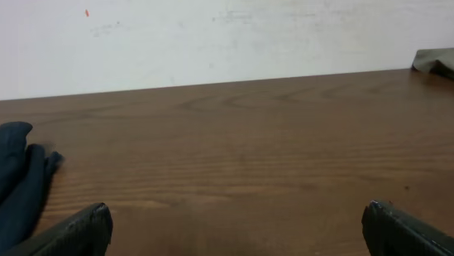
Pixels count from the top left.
Question: Tell the distance of the fingers tips to the navy fabric at (12,168). Tell me briefly.
Answer: It's 35.8 cm.

